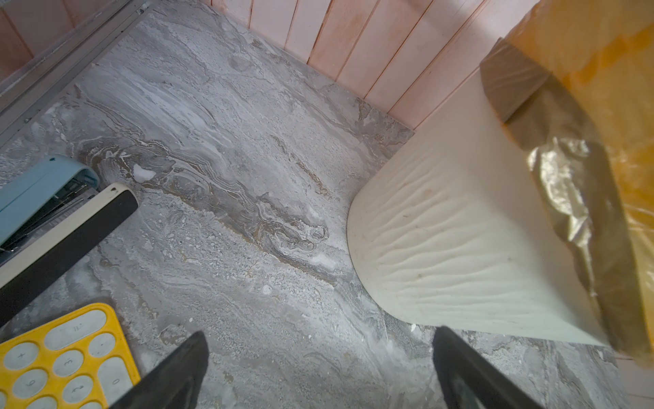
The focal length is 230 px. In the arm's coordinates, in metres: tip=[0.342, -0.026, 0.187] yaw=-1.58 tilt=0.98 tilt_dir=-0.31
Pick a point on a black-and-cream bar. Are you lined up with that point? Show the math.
Black-and-cream bar: pixel (64, 237)
Where the gripper would land, going straight down: (249, 337)
Error right in the picture: about -0.154 m
Error up in the picture: about 0.067 m
Picture right, in the arm's axes = (cos(yaw), sin(yaw)) = (cos(-1.58), sin(-1.58)) = (-0.009, -1.000)
Picture up, in the arm's axes = (-sin(yaw), cos(yaw)) = (1.000, -0.009)
Move = error right * picture right + error up * picture up = -0.154 * (-0.009, -1.000) + 0.067 * (1.000, -0.009) = (0.068, 0.153) m
New position = tip + move = (0.342, -0.026) + (0.068, 0.153) = (0.410, 0.127) m
Length of the move = sqrt(0.068^2 + 0.153^2) = 0.167 m
Lined up (within 0.02 m)? 0.167 >= 0.02, so no
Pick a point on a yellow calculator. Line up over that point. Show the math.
Yellow calculator: pixel (60, 357)
Where the gripper would land, going straight down: (249, 337)
Error right in the picture: about -0.140 m
Error up in the picture: about -0.011 m
Picture right, in the arm's axes = (cos(yaw), sin(yaw)) = (cos(-1.58), sin(-1.58)) = (-0.009, -1.000)
Picture up, in the arm's axes = (-sin(yaw), cos(yaw)) = (1.000, -0.009)
Move = error right * picture right + error up * picture up = -0.140 * (-0.009, -1.000) + (-0.011) * (1.000, -0.009) = (-0.010, 0.140) m
New position = tip + move = (0.342, -0.026) + (-0.010, 0.140) = (0.332, 0.114) m
Length of the move = sqrt((-0.010)^2 + 0.140^2) = 0.140 m
Lined up to begin with (within 0.02 m)? 0.140 >= 0.02, so no
